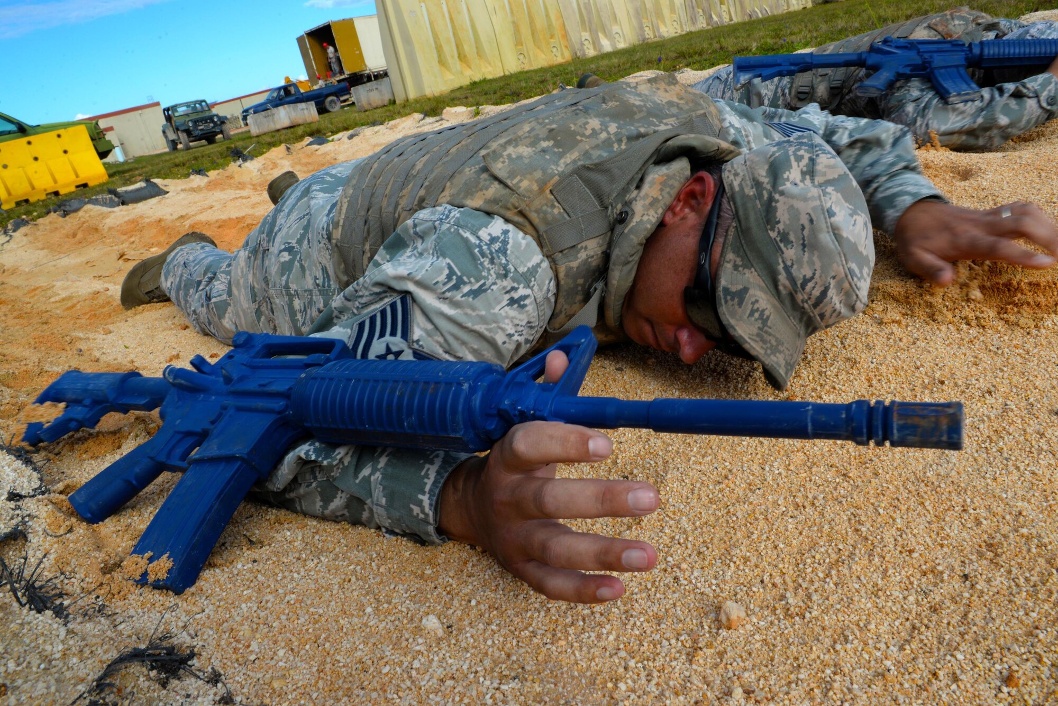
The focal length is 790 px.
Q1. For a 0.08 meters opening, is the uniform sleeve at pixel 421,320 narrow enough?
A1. Nope

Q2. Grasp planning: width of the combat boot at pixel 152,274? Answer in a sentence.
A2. It's about 0.094 meters across.

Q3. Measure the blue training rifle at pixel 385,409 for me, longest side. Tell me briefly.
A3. About 0.844 meters.

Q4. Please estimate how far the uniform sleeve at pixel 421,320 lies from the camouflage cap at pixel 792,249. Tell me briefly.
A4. Approximately 0.377 meters.

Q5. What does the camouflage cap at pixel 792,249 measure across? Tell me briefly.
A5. roughly 0.152 meters

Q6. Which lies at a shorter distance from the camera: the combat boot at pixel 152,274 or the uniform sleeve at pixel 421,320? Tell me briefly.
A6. Closer: the uniform sleeve

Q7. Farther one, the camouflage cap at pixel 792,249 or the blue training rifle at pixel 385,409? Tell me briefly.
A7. Looks like the camouflage cap.

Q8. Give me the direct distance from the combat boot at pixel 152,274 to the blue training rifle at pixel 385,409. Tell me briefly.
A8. Close to 1.080 meters.

